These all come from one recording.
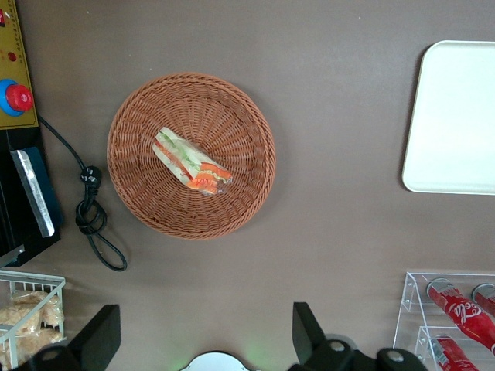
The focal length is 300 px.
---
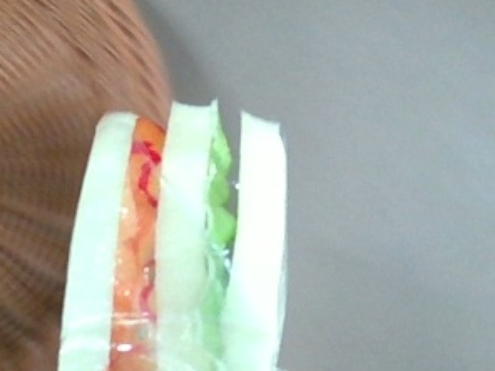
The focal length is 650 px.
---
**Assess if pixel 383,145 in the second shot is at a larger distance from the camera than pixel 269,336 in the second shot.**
Yes

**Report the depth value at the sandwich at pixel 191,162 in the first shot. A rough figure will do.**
The depth is 19 in.

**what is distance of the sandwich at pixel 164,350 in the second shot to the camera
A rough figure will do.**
Estimated at 5 in.

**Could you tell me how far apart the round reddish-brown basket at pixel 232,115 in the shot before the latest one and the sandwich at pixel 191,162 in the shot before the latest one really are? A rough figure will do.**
Somewhere around 4 in.

